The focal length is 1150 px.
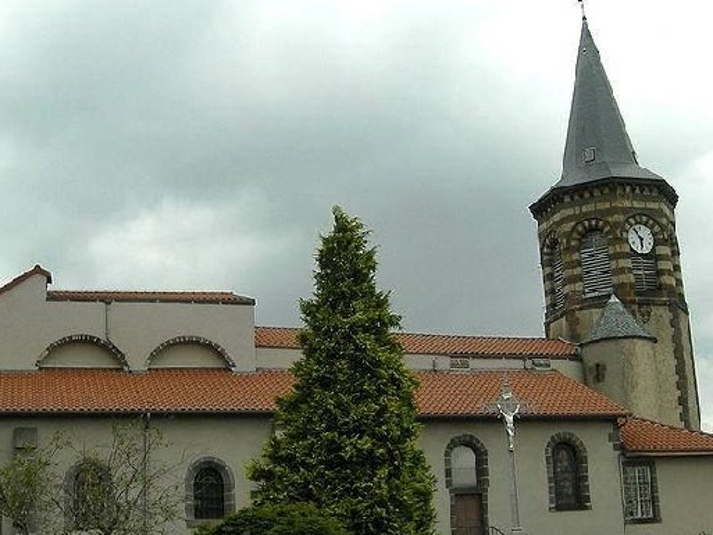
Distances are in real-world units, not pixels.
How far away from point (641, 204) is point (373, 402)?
26.0m

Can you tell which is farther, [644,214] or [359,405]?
[644,214]

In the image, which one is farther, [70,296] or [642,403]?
[642,403]

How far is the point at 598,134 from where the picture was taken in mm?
47366

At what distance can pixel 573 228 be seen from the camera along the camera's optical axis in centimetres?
4562

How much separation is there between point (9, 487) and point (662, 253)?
29.2 meters

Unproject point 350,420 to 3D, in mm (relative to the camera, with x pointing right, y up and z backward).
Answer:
(-107, -2945, -22078)

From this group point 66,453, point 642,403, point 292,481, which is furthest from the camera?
point 642,403

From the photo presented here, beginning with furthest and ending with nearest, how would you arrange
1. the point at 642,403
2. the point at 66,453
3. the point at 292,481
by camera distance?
the point at 642,403 → the point at 66,453 → the point at 292,481

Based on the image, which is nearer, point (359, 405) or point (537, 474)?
point (359, 405)

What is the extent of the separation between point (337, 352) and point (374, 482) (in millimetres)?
2641

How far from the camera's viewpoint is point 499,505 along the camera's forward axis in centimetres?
3346

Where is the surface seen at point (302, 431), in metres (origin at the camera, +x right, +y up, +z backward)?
(-1.06, -3.20, -22.31)

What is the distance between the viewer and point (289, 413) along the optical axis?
2262cm

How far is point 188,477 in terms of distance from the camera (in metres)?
30.8

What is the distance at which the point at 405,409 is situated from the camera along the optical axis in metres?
22.6

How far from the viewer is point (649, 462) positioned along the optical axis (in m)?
36.0

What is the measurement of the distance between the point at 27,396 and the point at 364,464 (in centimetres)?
1231

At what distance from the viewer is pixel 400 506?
22.0m

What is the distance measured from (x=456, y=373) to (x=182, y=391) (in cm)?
1010

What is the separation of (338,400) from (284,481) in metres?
1.87

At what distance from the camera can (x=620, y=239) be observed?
44.6 metres

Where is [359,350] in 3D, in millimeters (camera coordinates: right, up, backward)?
(54, -1637, -22516)
